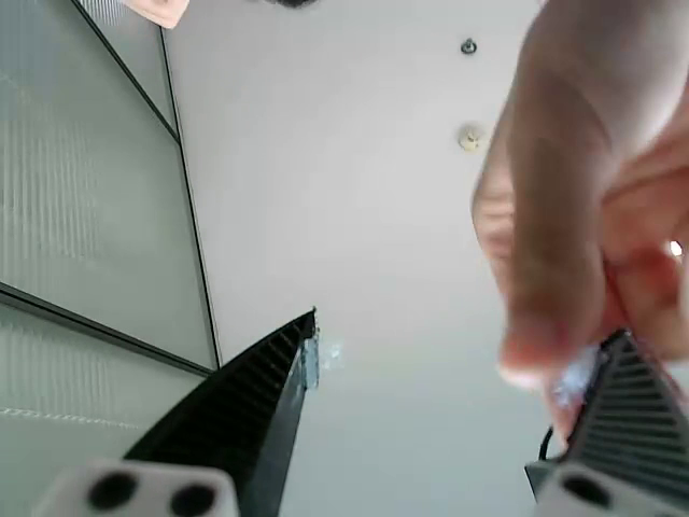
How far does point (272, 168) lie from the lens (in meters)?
2.017

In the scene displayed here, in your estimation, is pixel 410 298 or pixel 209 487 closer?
pixel 209 487

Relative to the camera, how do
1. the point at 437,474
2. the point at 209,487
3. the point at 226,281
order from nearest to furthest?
the point at 209,487
the point at 437,474
the point at 226,281

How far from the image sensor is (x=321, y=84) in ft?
6.595

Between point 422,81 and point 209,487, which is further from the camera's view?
point 422,81

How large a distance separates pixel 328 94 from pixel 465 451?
1.498 meters

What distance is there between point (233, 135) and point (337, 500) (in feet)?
4.999

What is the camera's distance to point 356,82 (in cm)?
198.9

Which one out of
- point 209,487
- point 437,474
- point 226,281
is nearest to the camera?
point 209,487

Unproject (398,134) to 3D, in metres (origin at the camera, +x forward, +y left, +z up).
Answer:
(1.950, -0.220, 0.501)

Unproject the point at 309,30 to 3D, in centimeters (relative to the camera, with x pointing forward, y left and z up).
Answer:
(203.3, 14.4, 95.0)

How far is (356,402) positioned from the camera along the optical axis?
1891 mm

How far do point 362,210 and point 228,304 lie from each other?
0.670m

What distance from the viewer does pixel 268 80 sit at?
6.710 ft

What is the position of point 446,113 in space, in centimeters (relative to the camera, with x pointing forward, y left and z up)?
(192.8, -40.4, 57.5)

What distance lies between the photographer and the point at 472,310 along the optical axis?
1855 mm

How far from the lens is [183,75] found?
2.104 metres

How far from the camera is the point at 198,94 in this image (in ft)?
6.850

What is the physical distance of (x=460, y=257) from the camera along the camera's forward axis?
1879 mm

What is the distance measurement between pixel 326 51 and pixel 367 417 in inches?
58.45

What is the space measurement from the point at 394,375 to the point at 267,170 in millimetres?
974

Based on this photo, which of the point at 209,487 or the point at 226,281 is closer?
the point at 209,487

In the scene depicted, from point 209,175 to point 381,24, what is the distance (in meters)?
0.942
